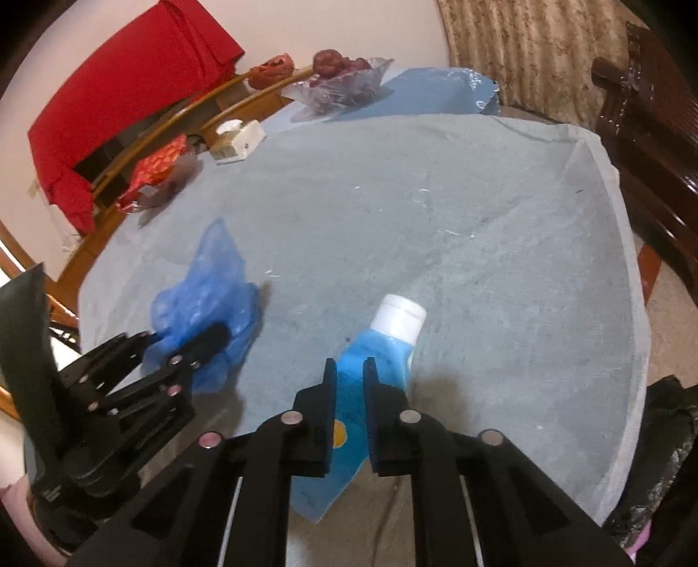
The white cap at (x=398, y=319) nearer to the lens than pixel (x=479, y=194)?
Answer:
Yes.
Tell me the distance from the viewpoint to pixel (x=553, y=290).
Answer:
140 mm.
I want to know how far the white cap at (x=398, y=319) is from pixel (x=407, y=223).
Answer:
106 mm.
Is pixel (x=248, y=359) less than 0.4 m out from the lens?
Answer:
Yes.
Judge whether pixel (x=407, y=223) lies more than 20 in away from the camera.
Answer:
No.
